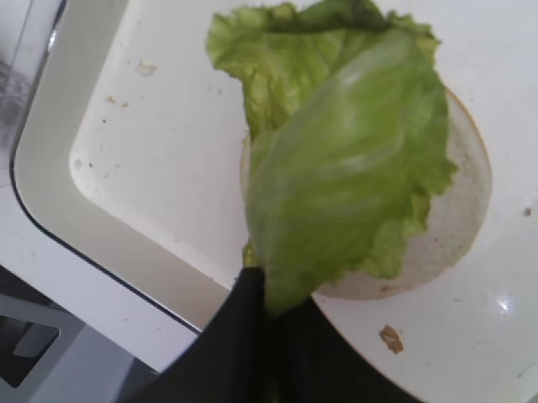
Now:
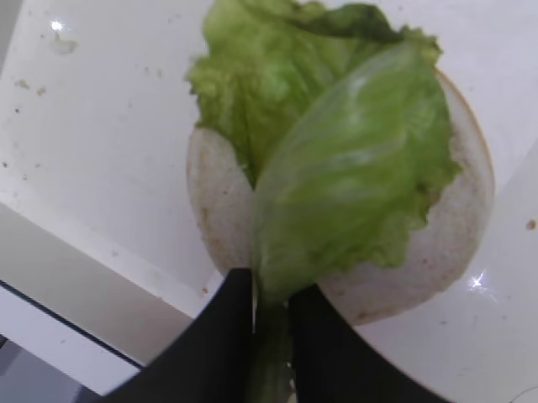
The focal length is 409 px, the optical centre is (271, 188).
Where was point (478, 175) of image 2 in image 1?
[478, 167]
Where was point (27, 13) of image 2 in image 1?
[117, 44]
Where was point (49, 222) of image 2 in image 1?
[122, 213]
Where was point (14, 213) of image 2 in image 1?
[95, 205]
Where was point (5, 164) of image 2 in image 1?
[90, 165]
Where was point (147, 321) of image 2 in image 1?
[202, 296]
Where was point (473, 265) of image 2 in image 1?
[479, 248]
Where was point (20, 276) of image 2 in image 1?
[102, 254]
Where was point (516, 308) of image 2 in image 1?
[518, 286]
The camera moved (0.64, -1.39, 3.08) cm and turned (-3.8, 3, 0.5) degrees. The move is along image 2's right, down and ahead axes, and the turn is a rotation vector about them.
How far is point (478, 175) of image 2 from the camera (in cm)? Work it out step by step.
Match in image 1: (478, 167)
Lens distortion: small
Corrected for the turn = (478, 167) rotated by (3.8, -3, -0.5) degrees = (453, 139)
Shift in y = 139 - 175 = -36 px
Pixels from centre = 139 - 188 = -49 px
Depth = (focal length × move down - pixels from centre × move ahead) / shift = (409 × (-1.39) - (-49) × 3.08) / (-36) = (-568.51 - (-150.92)) / (-36) = -417.59 / (-36) = 11.6 cm
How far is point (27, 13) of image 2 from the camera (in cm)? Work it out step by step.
Match in image 1: (117, 44)
Lens distortion: small
Corrected for the turn = (117, 44) rotated by (3.8, -3, -0.5) degrees = (86, 11)
Shift in x = 86 - 27 = 59 px
Pixels from centre = 86 - 271 = -185 px
Depth = (focal length × move right - pixels from centre × move ahead) / shift = (409 × 0.64 - (-185) × 3.08) / 59 = (261.76 - (-569.8)) / 59 = 831.56 / 59 = 14.1 cm
